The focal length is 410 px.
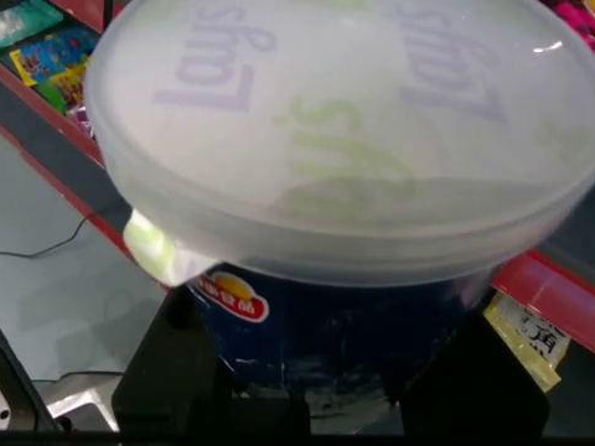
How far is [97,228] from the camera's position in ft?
4.05

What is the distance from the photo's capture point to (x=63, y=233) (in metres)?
1.27

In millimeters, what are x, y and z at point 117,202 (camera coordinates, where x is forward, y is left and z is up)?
(1232, 558, 62)

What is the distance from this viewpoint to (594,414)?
0.65m

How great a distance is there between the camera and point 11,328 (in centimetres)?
115.1

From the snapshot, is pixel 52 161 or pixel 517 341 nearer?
pixel 517 341

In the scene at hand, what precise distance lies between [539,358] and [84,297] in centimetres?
115.1

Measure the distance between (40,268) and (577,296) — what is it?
1376mm

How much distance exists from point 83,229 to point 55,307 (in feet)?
0.85

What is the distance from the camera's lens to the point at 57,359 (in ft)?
3.66

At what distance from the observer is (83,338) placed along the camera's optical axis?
1143 mm

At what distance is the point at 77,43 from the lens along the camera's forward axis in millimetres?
987

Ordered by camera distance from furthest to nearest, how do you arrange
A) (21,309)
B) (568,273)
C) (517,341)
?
1. (21,309)
2. (517,341)
3. (568,273)

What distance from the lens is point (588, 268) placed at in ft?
0.94

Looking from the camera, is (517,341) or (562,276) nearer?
(562,276)

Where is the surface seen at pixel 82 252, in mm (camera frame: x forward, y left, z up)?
(1260, 684, -93)

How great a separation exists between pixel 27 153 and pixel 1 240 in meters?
0.30

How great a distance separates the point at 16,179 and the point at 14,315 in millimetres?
484

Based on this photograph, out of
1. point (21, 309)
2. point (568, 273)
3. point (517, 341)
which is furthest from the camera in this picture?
point (21, 309)

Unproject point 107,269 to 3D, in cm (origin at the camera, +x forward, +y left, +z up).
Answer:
(123.6, 59.1, -14.5)

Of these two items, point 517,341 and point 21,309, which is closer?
point 517,341

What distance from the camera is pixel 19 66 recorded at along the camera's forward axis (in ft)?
3.04

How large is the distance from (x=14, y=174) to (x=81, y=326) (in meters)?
0.63
